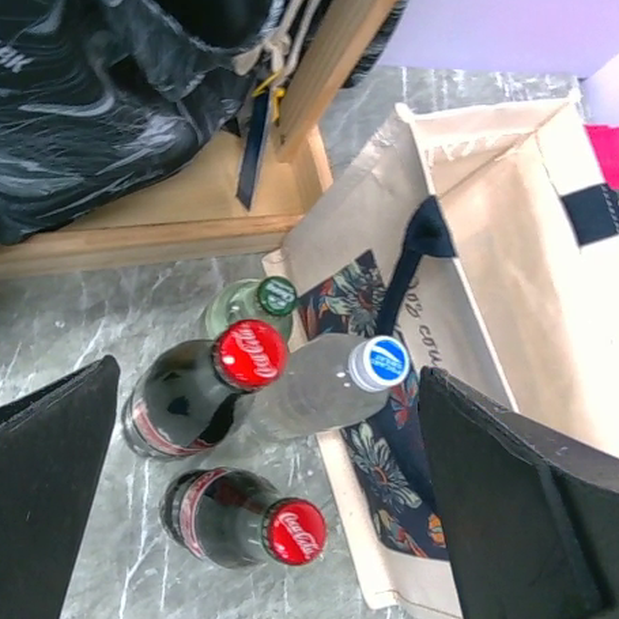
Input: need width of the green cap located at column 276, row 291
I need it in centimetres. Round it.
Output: Approx. 3 centimetres.
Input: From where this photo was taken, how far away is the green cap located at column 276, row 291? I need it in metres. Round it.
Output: Approx. 0.34 metres.
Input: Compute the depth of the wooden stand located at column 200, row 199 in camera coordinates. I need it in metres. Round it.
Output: Approx. 0.52 metres.
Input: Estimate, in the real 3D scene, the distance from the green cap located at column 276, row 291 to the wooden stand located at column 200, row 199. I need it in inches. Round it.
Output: Approx. 9 inches.
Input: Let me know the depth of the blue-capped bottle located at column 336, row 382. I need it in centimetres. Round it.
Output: Approx. 33 centimetres.
